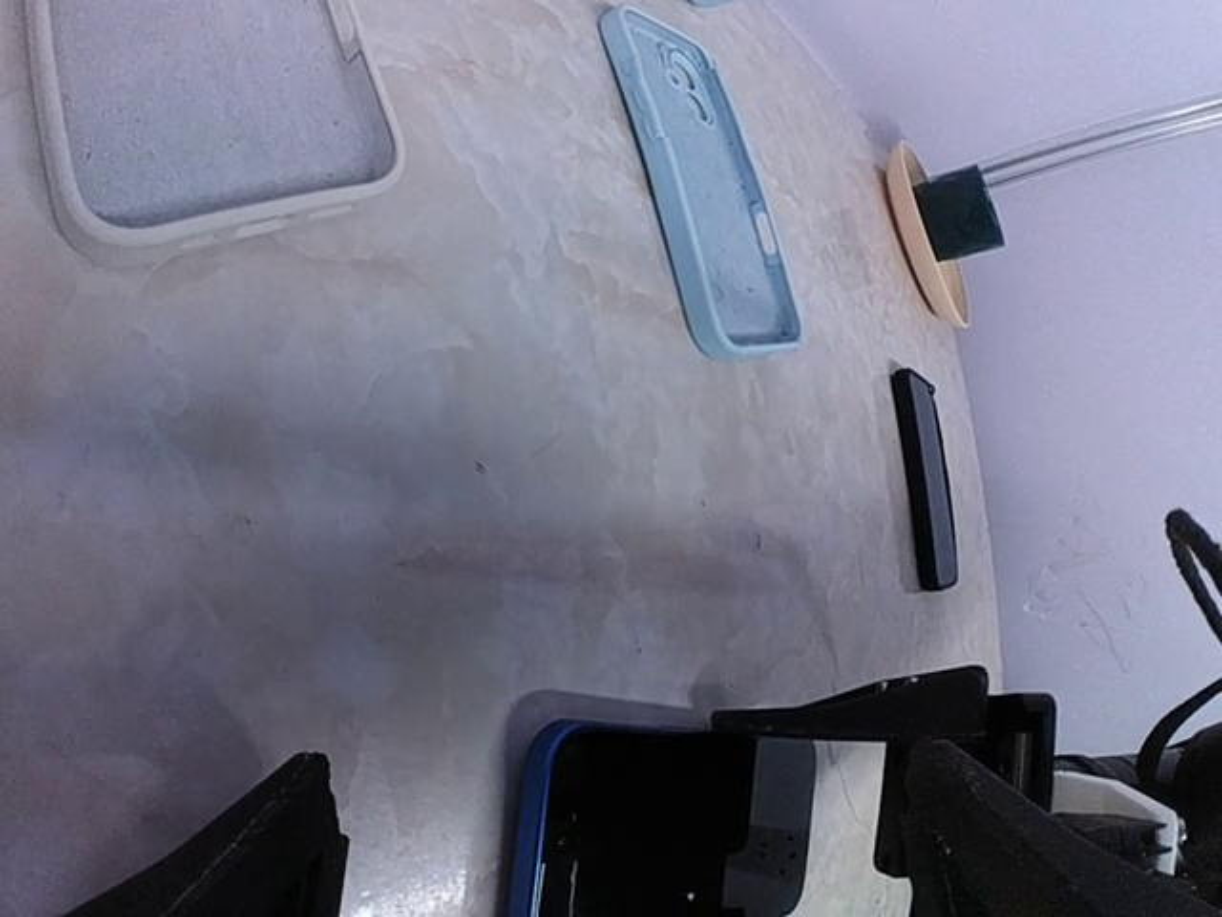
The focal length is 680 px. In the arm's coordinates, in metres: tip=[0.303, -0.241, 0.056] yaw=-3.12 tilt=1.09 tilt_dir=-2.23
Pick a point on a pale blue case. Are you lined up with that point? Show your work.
Pale blue case: pixel (728, 258)
Spot straight below the gripper: (433, 760)
Gap right in the picture ≈ 0.122 m
Gap up in the picture ≈ 0.173 m
Picture right, in the arm's axes = (cos(yaw), sin(yaw)) = (cos(-3.12), sin(-3.12)) = (-1.000, -0.022)
Picture up, in the arm's axes = (-sin(yaw), cos(yaw)) = (0.022, -1.000)
Move = gap right × picture right + gap up × picture up = 0.122 × (-1.000, -0.022) + 0.173 × (0.022, -1.000) = (-0.118, -0.176) m
Goal = tip + move = (0.303, -0.241) + (-0.118, -0.176) = (0.185, -0.417) m
Distance to move = √((-0.118)² + (-0.176)²) = 0.212 m
Lined up (within 0.02 m)? 0.212 ≥ 0.02, so no
